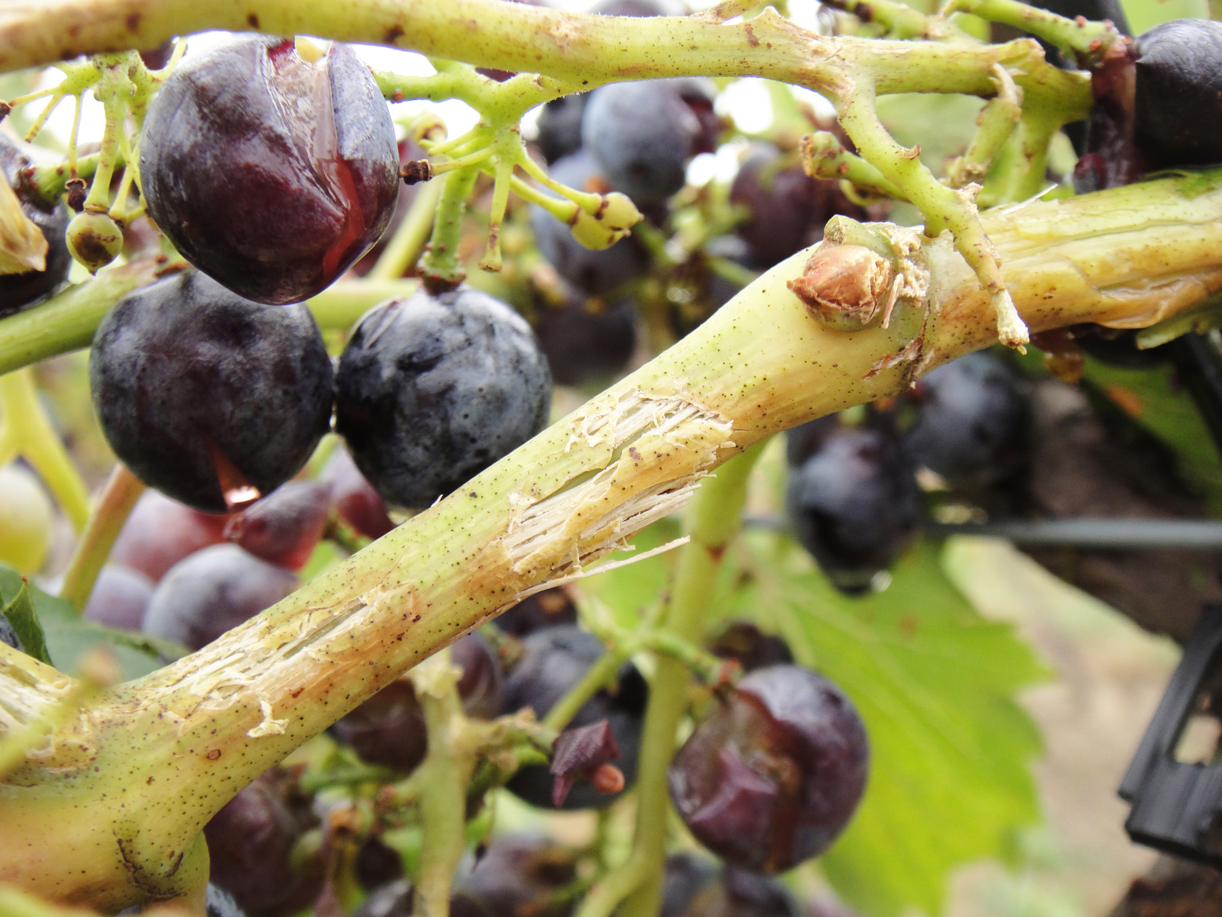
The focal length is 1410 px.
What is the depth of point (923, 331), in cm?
9.4
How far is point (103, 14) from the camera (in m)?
0.075
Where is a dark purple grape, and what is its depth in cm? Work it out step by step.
Position in the image: (270, 165)
Edge pixels: (197, 58), (341, 273)
Apparent span = sqrt((341 - 197)^2 + (273 - 58)^2) = 259 px
Actual span ≈ 1.7 cm
Distance = focal length * actual span / apparent span = 1410 * 1.7 / 259 = 9.3 cm
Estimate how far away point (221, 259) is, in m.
0.094
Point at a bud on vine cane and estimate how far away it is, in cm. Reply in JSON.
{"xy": [847, 286], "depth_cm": 9.0}
